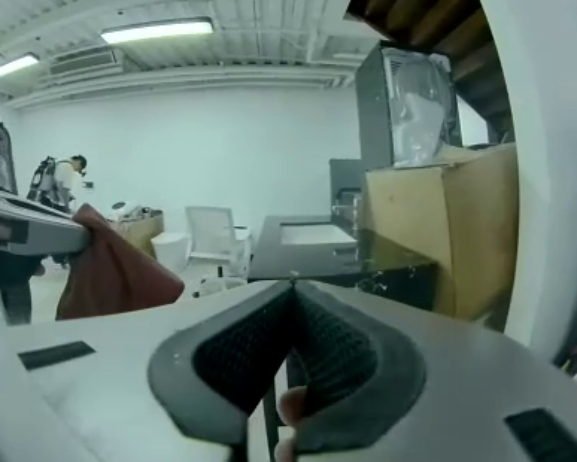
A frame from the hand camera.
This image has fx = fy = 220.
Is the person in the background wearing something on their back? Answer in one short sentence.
Yes, the person has a pack on their back.
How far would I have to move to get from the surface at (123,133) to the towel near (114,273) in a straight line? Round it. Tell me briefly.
About 12ft.
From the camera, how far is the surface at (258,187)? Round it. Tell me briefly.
Estimated at 10ft.
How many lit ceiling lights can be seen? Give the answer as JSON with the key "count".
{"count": 2}
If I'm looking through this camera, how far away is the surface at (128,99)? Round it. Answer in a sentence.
It's about 9ft away.
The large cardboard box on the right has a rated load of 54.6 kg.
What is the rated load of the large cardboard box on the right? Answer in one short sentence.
The box's rated load is 54.6 kg.
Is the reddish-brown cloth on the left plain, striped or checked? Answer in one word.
Plain
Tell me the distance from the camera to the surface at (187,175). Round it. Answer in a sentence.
I'd estimate 10ft.
